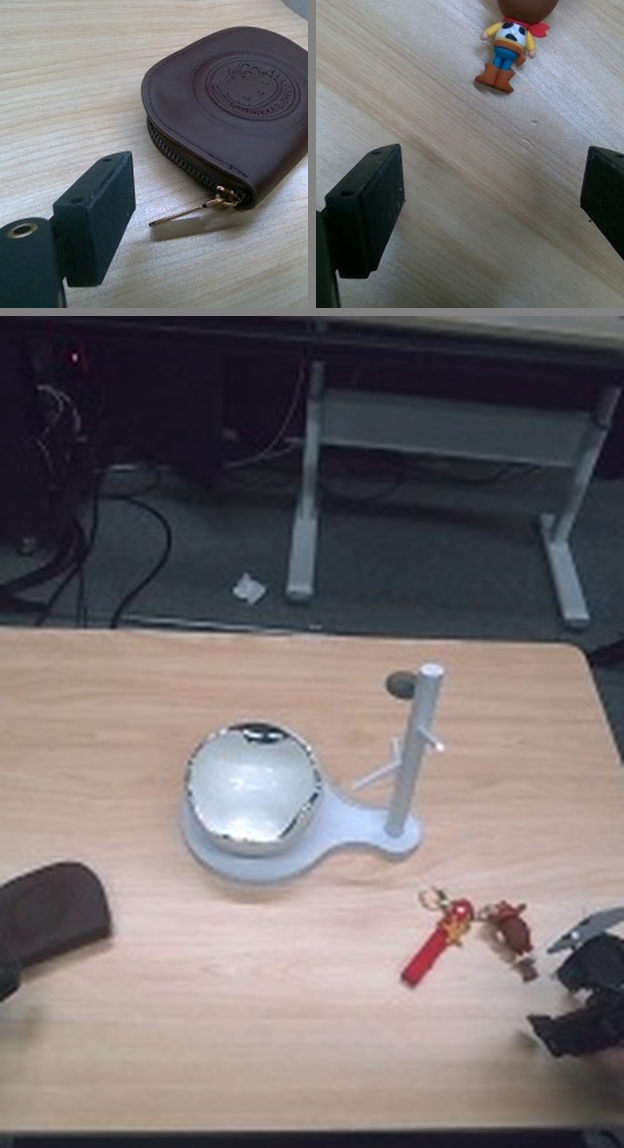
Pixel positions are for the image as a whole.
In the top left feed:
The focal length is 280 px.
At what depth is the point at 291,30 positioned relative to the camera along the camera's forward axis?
0.223 m

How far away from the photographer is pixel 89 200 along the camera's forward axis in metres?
0.070

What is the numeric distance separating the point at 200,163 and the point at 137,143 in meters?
0.044

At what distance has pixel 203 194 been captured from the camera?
132 mm

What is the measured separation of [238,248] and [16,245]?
3.41 inches

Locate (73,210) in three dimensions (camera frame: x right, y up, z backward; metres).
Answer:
(-0.018, -0.013, -0.068)

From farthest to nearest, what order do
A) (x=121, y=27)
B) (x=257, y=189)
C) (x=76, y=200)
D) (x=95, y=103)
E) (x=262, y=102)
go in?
(x=121, y=27) → (x=95, y=103) → (x=262, y=102) → (x=257, y=189) → (x=76, y=200)

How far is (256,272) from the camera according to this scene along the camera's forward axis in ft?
0.362

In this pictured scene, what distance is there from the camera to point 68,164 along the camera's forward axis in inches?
5.61

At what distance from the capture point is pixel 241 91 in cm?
13.6

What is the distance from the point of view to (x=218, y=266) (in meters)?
0.113

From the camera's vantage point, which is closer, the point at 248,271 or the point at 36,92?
the point at 248,271

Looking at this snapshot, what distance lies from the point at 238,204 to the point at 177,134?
41 mm

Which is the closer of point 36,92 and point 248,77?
point 248,77

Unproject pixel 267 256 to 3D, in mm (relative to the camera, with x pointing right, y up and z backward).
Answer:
(49, -44, -114)

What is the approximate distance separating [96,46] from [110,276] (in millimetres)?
151

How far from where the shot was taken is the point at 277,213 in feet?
0.411

